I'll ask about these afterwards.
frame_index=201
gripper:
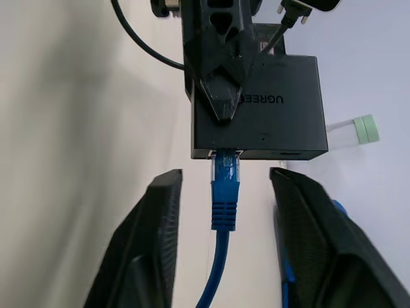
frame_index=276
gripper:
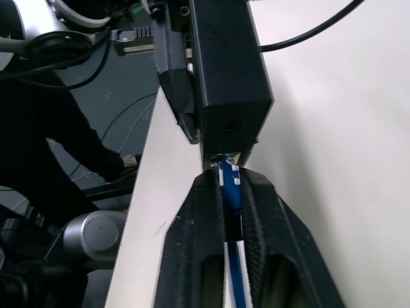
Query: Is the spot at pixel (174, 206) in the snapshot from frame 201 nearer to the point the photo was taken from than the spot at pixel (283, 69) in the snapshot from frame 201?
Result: Yep.
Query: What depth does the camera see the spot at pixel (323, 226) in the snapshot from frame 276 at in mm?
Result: ~208 mm.
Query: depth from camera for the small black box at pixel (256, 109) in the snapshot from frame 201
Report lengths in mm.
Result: ~115 mm.
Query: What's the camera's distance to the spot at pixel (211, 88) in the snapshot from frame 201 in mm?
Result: ~112 mm.
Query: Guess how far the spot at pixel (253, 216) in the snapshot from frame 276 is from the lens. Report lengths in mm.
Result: ~69 mm.
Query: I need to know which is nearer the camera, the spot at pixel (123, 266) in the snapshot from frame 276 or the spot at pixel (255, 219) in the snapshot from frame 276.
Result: The spot at pixel (255, 219) in the snapshot from frame 276.
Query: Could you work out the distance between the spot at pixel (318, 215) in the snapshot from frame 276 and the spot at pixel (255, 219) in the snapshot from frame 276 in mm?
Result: ~173 mm.
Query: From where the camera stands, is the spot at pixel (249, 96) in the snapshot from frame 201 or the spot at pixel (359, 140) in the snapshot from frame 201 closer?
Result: The spot at pixel (249, 96) in the snapshot from frame 201.
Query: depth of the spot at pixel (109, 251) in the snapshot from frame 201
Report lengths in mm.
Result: ~65 mm.
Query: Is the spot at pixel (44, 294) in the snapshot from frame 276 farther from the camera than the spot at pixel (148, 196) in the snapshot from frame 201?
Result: Yep.
